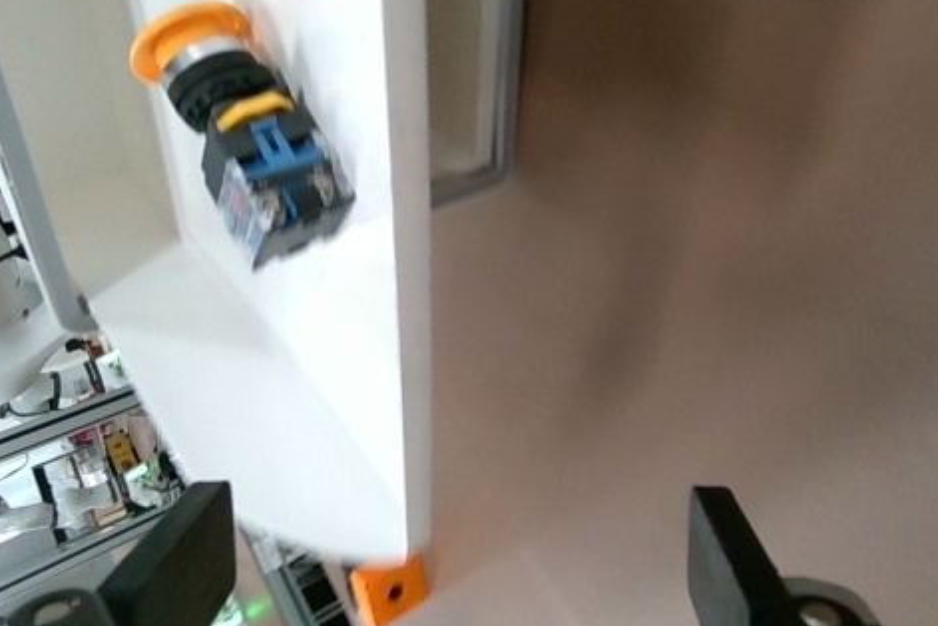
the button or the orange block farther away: the orange block
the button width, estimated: 3.5 cm
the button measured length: 9.8 cm
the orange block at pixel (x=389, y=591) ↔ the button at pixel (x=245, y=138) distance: 76.5 cm
